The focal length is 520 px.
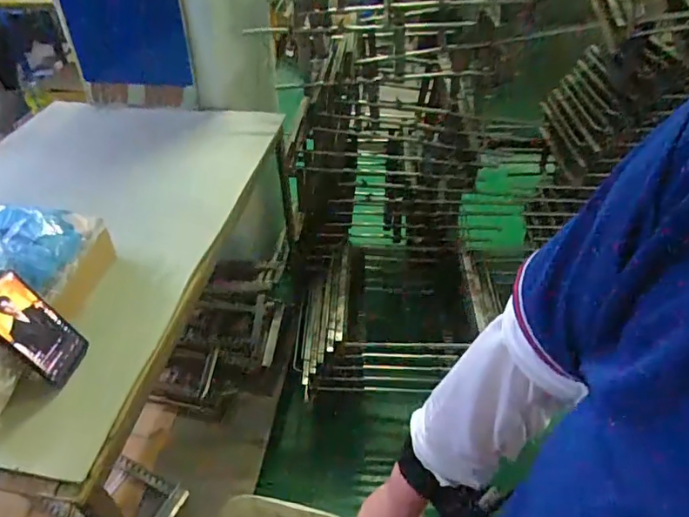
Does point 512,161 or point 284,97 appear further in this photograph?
point 512,161

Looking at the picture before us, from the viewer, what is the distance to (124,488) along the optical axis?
4.038ft

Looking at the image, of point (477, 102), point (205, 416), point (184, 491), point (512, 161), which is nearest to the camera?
point (184, 491)

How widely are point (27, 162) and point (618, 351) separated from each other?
143.4 centimetres

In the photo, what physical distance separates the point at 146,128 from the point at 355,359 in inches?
32.58

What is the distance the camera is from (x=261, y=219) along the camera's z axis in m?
1.581

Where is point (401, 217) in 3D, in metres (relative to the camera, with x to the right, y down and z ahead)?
(0.185, -0.135, 1.700)

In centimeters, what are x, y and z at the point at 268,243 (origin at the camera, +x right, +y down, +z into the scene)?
(-24.9, -5.0, 167.7)

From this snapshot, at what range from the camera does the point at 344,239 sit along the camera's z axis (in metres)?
1.776

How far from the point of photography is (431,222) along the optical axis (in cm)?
170.4

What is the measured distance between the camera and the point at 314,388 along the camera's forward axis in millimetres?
1416

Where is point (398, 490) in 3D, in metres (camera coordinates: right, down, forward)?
(0.055, 0.236, 0.539)

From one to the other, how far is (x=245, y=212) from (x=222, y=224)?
3.10 inches

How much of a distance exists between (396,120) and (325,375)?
0.800 m

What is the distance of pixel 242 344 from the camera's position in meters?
1.548

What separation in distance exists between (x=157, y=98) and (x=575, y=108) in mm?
1359

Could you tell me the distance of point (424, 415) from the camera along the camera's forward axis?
508 mm

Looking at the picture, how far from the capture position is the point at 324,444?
1463 millimetres

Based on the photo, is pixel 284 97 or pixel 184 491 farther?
pixel 284 97

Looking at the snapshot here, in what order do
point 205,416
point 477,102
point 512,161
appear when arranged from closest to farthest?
point 205,416 → point 477,102 → point 512,161

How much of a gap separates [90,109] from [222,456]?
38.58 inches

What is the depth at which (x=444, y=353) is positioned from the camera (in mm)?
1358

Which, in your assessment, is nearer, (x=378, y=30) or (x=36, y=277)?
(x=36, y=277)
